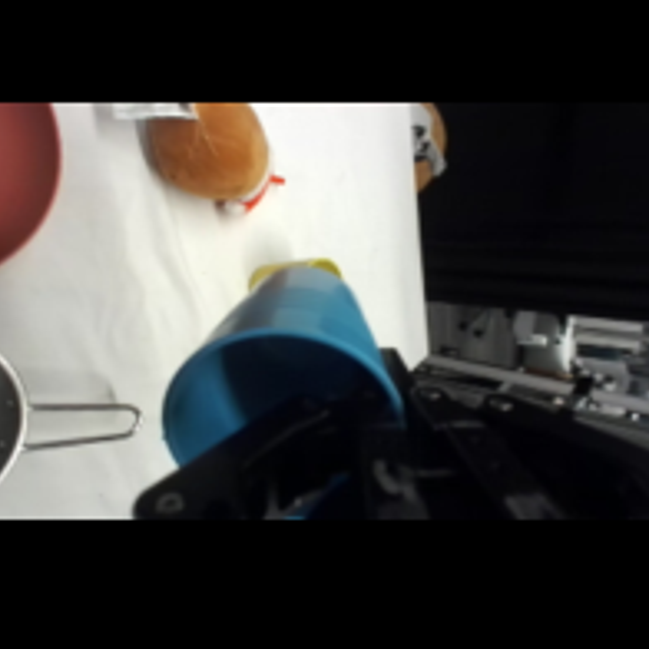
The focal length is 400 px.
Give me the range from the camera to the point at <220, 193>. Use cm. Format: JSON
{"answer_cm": 35}

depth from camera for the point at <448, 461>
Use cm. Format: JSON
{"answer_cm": 9}

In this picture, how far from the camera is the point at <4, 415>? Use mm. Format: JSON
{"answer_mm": 260}

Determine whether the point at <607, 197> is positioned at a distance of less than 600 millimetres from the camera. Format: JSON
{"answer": false}

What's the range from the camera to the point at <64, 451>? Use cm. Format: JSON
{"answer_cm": 33}

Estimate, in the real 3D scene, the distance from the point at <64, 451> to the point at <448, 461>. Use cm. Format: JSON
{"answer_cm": 34}

